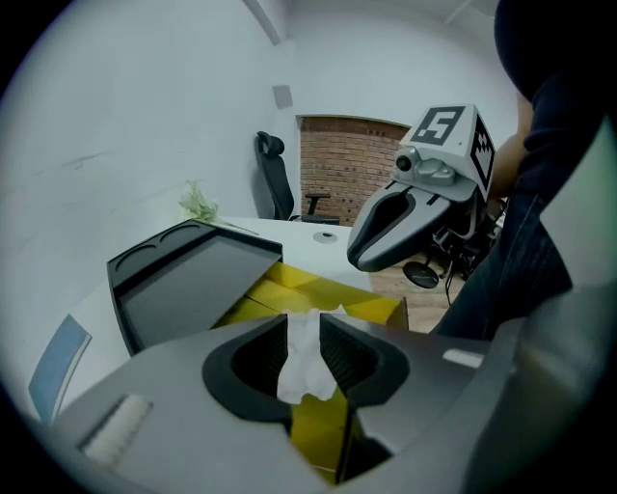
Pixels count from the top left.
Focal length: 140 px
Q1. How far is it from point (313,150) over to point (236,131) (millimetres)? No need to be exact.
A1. 919mm.

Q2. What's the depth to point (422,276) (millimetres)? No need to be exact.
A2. 1236mm.

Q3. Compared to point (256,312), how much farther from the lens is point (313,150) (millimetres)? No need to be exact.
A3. 1143mm.

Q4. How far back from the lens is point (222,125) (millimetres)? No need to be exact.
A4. 506mm.

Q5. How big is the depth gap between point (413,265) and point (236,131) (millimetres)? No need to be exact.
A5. 752mm.

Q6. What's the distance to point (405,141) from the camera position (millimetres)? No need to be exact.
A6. 129mm.

